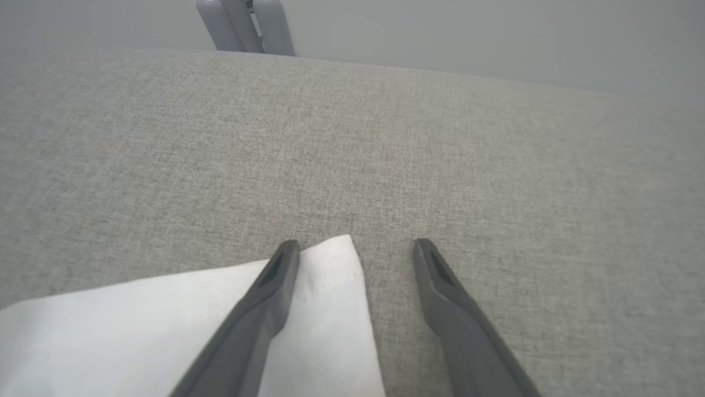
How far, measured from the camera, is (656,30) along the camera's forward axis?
0.936ft

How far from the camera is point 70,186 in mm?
130

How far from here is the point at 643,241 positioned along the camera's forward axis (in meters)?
0.124

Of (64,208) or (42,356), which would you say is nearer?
(42,356)

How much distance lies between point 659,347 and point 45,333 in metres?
0.237

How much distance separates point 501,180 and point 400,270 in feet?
0.214

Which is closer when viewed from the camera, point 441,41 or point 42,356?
point 42,356

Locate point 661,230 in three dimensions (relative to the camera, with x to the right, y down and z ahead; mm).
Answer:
(145, 15, 127)

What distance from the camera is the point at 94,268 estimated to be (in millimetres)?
112

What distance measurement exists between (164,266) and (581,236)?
0.180 m

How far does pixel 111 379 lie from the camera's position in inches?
3.69

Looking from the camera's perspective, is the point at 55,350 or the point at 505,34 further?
the point at 505,34

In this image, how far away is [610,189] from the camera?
0.430ft

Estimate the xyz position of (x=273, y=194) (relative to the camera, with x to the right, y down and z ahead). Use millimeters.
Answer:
(-36, -2, 129)

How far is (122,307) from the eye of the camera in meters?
0.106

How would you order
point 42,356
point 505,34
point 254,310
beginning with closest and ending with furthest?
point 254,310, point 42,356, point 505,34

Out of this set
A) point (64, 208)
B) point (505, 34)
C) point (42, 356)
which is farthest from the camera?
point (505, 34)

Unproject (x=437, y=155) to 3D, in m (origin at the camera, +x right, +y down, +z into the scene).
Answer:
(0.041, -0.021, 0.137)

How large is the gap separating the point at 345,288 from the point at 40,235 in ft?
0.447

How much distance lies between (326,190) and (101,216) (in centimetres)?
10.1

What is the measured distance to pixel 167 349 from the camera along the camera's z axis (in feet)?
0.324

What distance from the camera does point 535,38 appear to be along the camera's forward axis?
330 mm

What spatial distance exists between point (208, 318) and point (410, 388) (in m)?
0.077
